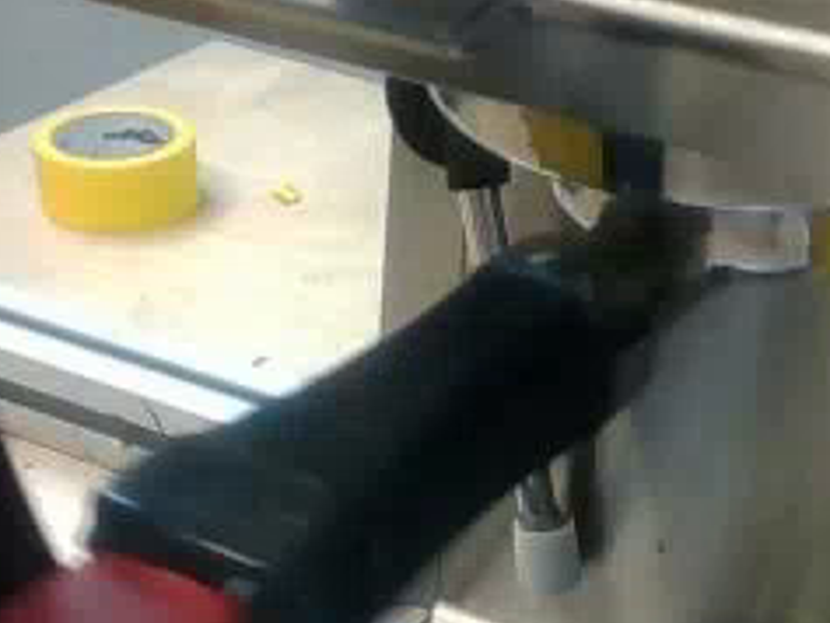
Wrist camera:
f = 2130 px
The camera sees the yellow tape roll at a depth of 72 centimetres.
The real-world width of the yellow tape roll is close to 5 centimetres.
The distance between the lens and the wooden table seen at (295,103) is 83 centimetres.
